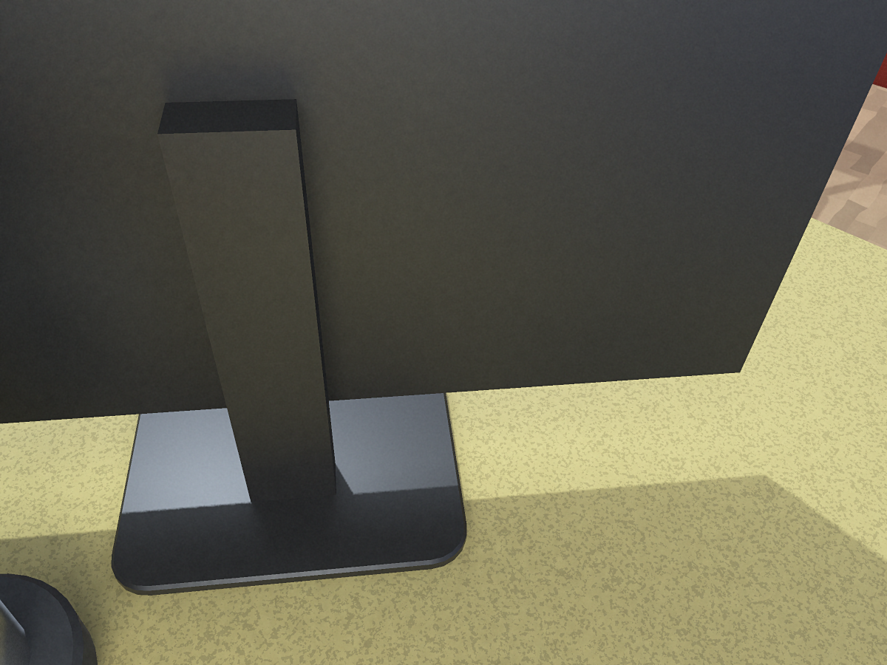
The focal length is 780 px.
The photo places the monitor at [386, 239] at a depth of 0.40 m.
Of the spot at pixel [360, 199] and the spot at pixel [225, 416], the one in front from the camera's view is the spot at pixel [360, 199].
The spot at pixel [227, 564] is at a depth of 0.48 m.
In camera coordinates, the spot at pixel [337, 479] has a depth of 0.52 m.
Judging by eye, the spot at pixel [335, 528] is 0.50 m from the camera.
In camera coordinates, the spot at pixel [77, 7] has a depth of 0.30 m.
